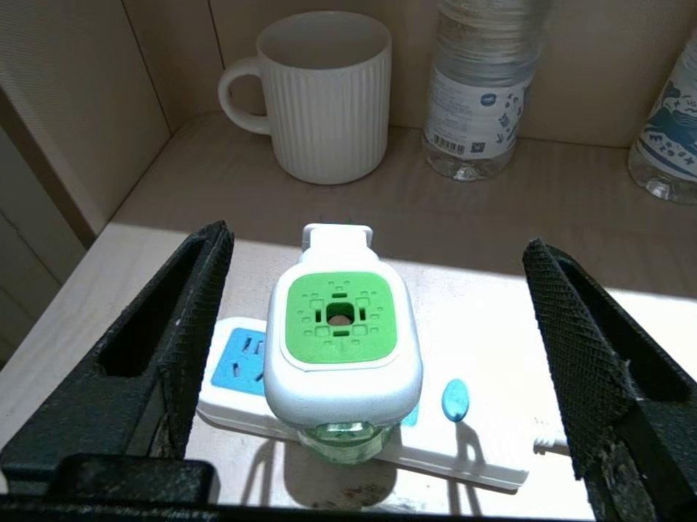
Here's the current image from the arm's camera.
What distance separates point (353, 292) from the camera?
approximately 15.1 centimetres
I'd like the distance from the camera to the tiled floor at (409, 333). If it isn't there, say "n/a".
n/a
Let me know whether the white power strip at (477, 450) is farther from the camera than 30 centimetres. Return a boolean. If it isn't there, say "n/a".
false
